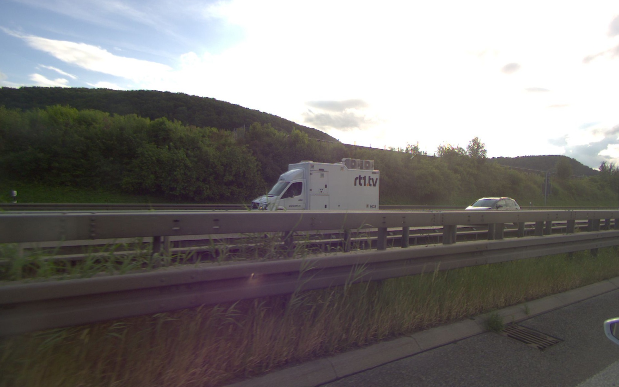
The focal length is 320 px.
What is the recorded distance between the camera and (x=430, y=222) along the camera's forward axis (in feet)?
14.2

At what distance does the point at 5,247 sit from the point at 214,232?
1460 millimetres

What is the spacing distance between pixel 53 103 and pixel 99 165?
554cm

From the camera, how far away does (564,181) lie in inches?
2502

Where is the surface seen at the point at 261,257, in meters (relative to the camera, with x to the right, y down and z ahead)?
(-0.52, 0.61, 3.32)

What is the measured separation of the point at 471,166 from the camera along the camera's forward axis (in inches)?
1791

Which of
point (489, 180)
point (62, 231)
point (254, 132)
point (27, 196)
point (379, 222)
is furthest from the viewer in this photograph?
point (489, 180)

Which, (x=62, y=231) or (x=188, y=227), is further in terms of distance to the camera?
(x=188, y=227)

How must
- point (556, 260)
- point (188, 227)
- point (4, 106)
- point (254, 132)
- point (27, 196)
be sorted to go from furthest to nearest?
1. point (254, 132)
2. point (4, 106)
3. point (27, 196)
4. point (556, 260)
5. point (188, 227)

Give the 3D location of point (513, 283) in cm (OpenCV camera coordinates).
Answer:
(287, 120, 452)

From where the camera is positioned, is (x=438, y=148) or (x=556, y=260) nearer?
(x=556, y=260)

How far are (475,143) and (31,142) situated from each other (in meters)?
54.2

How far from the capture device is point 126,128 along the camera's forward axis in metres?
21.3

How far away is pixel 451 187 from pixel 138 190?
106 feet

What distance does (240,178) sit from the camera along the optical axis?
2416 centimetres

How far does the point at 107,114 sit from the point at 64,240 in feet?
87.7

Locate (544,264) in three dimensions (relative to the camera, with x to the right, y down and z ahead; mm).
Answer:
(3949, 1116, 5397)

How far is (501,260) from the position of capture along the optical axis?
5.27 meters

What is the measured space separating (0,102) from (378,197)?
83.8 feet

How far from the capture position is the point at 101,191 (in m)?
20.5

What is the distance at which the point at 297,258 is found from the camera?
3.05m

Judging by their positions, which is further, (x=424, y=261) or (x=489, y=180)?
(x=489, y=180)

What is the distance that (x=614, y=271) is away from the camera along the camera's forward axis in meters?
6.25
